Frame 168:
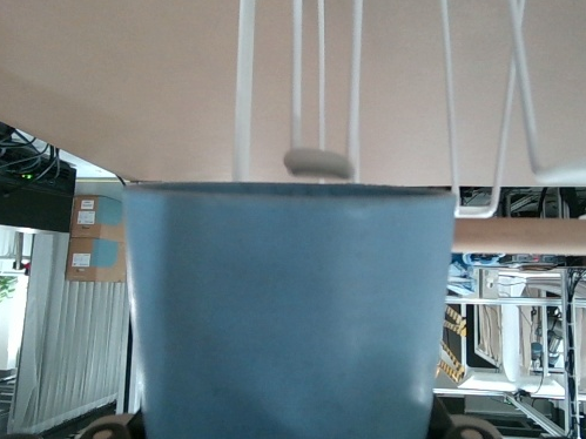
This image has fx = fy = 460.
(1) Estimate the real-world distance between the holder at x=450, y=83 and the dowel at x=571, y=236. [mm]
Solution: roughly 274mm
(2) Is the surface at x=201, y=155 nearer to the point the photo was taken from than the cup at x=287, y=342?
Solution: no
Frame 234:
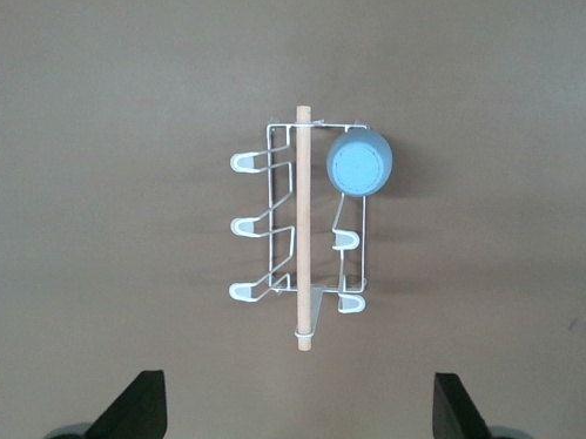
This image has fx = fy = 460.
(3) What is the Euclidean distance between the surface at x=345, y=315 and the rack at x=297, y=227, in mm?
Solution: roughly 242mm
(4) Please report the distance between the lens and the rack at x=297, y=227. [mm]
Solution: roughly 455mm
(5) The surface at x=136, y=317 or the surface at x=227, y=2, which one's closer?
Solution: the surface at x=227, y=2
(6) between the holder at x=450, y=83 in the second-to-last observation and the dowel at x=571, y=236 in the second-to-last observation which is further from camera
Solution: the holder
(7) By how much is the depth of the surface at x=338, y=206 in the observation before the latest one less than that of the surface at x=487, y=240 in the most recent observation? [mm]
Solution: 521mm
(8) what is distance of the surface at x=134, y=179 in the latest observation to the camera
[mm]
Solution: roughly 654mm
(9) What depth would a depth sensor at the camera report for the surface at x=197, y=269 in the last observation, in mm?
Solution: roughly 666mm
